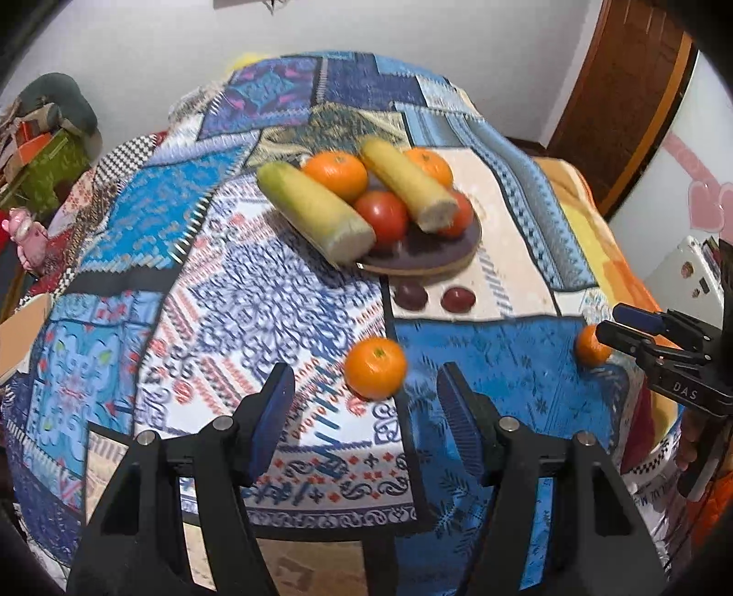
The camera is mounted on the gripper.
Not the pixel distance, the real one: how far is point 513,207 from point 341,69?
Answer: about 472mm
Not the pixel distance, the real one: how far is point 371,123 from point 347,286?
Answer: about 322mm
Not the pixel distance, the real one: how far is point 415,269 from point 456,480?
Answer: about 145mm
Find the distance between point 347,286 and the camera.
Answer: about 206mm
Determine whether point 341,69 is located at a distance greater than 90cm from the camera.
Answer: nope
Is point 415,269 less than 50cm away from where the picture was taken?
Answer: yep
